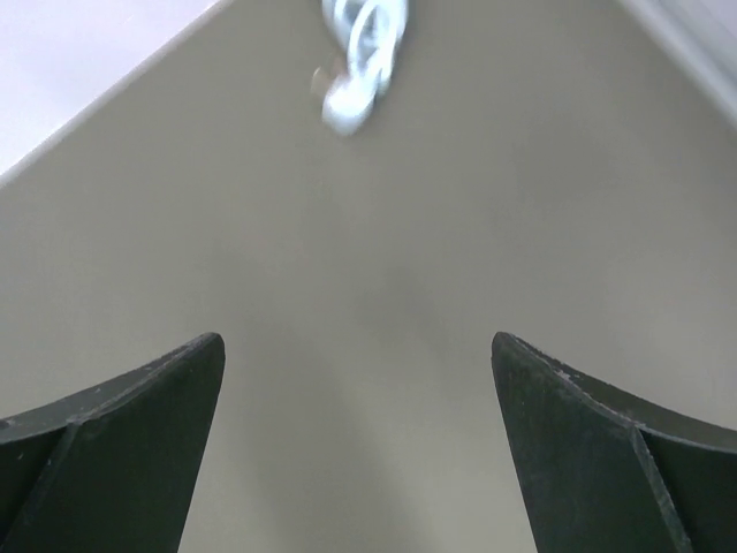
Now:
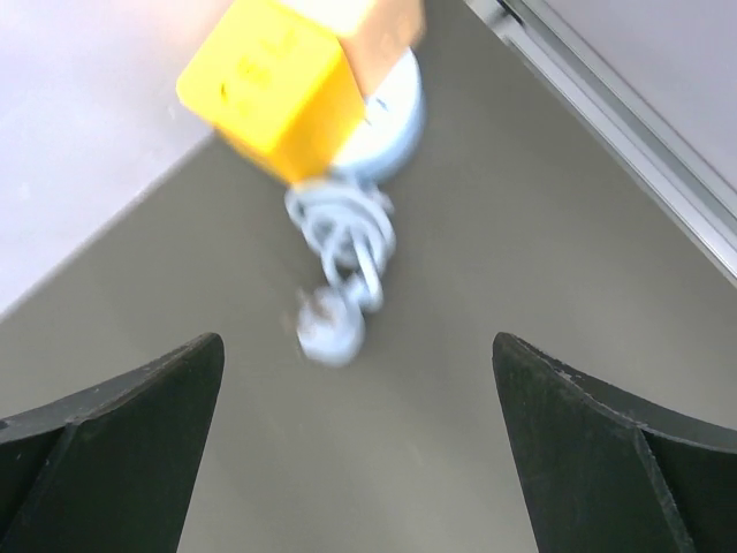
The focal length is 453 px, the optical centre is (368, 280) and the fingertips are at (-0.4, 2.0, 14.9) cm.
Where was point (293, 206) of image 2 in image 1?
out of view
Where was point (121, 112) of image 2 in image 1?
out of view
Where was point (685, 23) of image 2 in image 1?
out of view
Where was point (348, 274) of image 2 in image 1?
[367, 57]
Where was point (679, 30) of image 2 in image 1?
out of view
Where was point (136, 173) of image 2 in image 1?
out of view
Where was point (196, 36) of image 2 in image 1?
out of view
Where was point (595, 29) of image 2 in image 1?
out of view
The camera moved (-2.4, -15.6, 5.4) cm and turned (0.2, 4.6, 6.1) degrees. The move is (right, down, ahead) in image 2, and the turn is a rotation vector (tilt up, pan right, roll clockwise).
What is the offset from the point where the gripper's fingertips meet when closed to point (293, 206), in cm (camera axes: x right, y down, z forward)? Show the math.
In image 1: out of view, so can't triangulate
Estimated depth ~ 24.6 cm
Right of the camera = (x - centre x) * depth / focal length = (293 - 368) * 24.6 / 453 = -4.1 cm
Down from the camera = (y - centre y) * depth / focal length = (206 - 280) * 24.6 / 453 = -4.0 cm
Offset = (right, down, depth) - fingertips = (-4.1, -4.0, 24.6) - (-0.4, 2.0, 14.9) = (-3.7, -6.0, 9.7) cm
Between the fingers? no
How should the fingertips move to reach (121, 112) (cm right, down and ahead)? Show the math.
In image 1: out of view, so can't triangulate
Estimated depth ~ 25.2 cm
Right of the camera ~ -13.9 cm
Down from the camera ~ -9.5 cm
Offset = (right, down, depth) - fingertips = (-13.9, -9.5, 25.2) - (-0.4, 2.0, 14.9) = (-13.5, -11.5, 10.3) cm
Between the fingers? no
